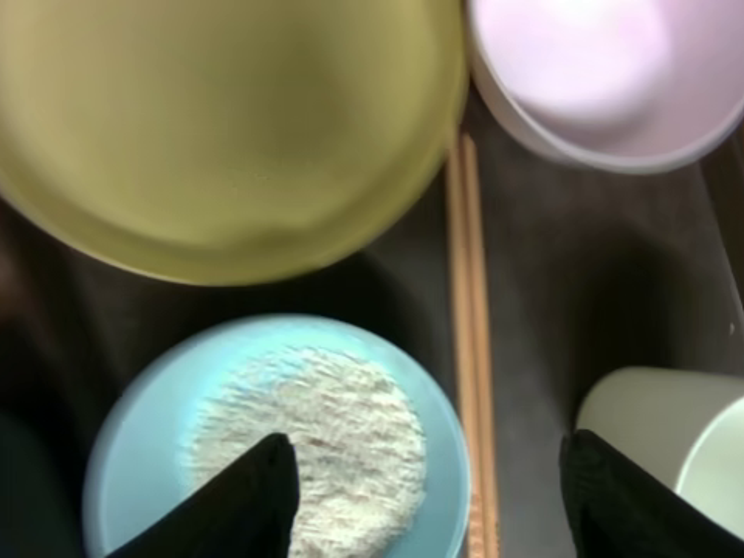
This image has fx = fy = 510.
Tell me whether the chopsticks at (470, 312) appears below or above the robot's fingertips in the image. Above.
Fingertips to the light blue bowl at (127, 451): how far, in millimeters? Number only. 133
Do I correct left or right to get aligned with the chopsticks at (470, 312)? right
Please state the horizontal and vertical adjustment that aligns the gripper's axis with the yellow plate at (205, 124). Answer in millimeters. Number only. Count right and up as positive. -88, 40
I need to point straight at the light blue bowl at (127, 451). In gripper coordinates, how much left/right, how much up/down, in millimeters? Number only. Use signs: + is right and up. -103, -59
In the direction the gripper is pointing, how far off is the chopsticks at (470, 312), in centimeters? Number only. 12.2
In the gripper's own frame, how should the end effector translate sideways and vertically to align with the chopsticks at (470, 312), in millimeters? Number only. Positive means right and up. 21, -38
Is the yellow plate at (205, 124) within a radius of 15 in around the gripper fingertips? Yes.
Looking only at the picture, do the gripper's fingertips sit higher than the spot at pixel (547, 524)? Yes.
